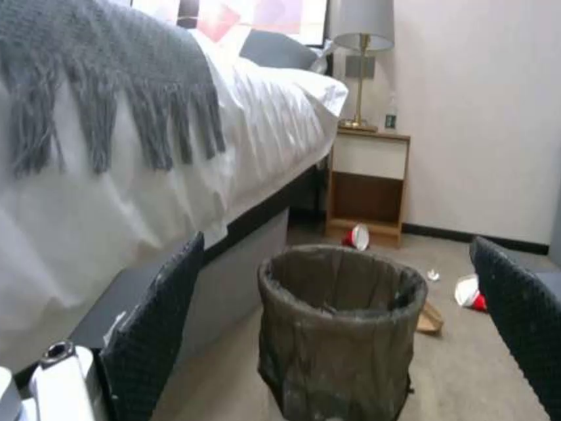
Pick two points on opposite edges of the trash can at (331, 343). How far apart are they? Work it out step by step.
Real size ≈ 21.0 cm
Edges: (260, 331), (411, 358)
Apparent size = √((411 - 260)² + (358 - 331)²) = 153 px
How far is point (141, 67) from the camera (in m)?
0.418
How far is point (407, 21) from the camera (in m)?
1.637
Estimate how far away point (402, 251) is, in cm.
158.1
